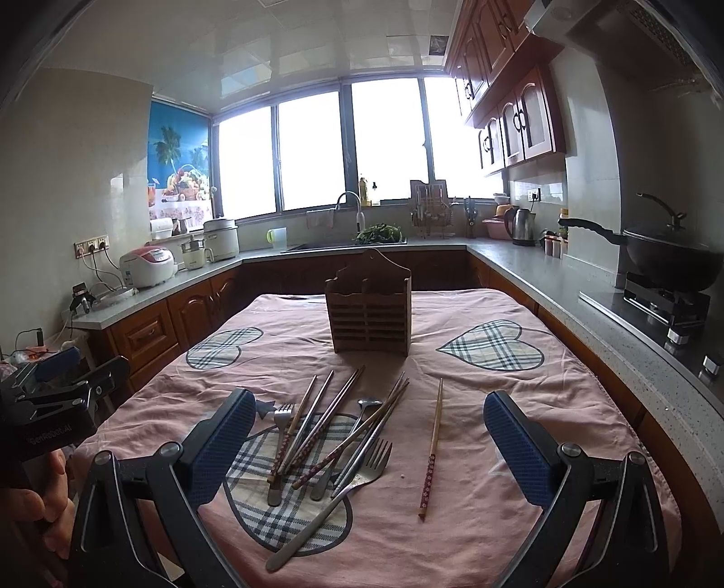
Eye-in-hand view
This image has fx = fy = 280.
Question: Compared with pixel (273, 108), is pixel (327, 302) closer to the camera?
Answer: Yes

Question: Which sits closer to the camera, pixel (389, 333) or pixel (324, 423), in this frame?
Answer: Pixel (324, 423)

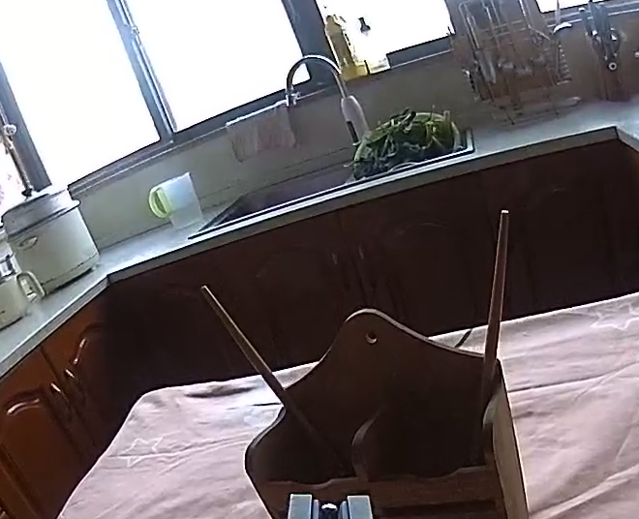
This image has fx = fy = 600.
Question: Compared with pixel (305, 269), is pixel (346, 452) closer to the camera?
Answer: Yes

Question: Which sits closer to the camera, pixel (10, 394) or pixel (271, 229), in this frame?
Answer: Pixel (10, 394)

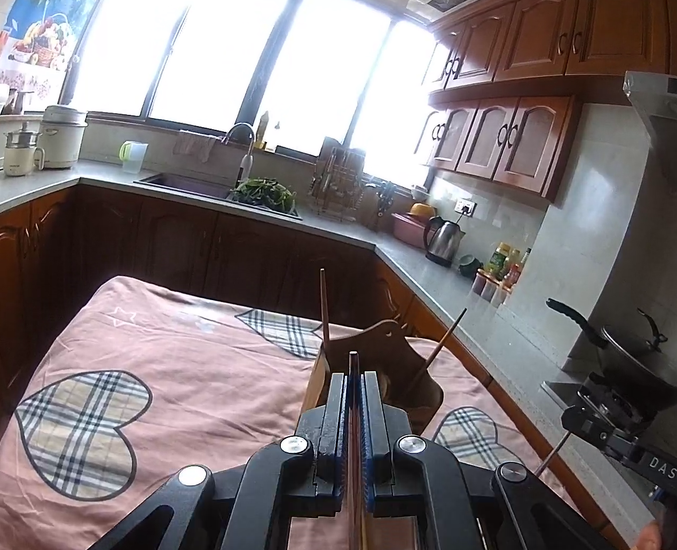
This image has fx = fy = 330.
Question: Compared with pixel (314, 471), is pixel (492, 272) closer to the camera?
Answer: No

Question: Which sits closer to the camera, pixel (131, 167) or pixel (148, 197), in this frame?
Answer: Pixel (148, 197)

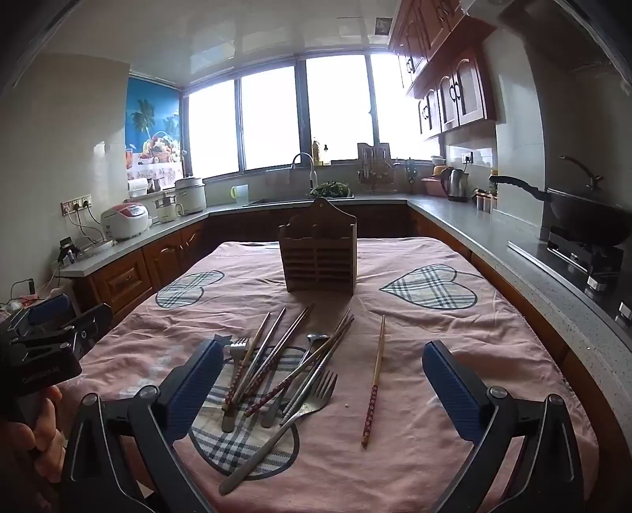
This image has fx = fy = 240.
Question: Compared with pixel (260, 128), is pixel (470, 143) closer to the camera?
Answer: Yes

Question: Which sits closer to the camera, pixel (373, 460) or pixel (457, 140), in this frame?
Answer: Pixel (373, 460)

